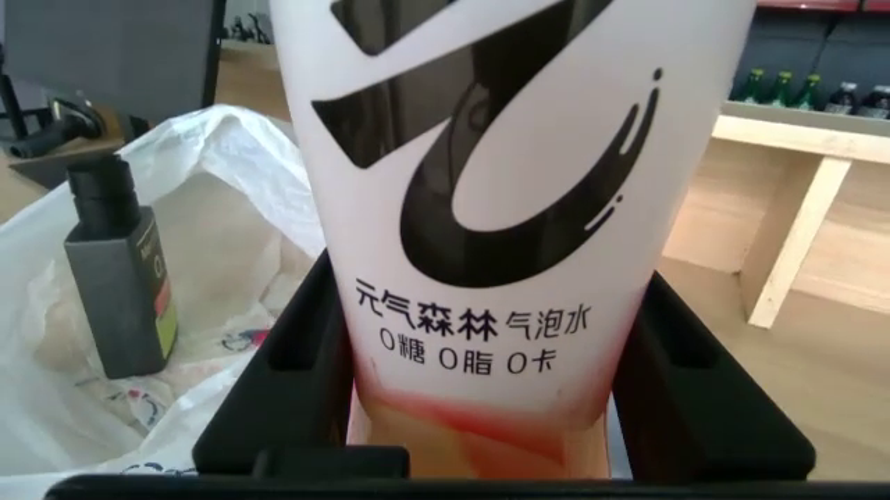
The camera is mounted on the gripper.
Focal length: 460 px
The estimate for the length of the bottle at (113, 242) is 139 millimetres.
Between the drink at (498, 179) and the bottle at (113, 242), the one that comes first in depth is the drink.
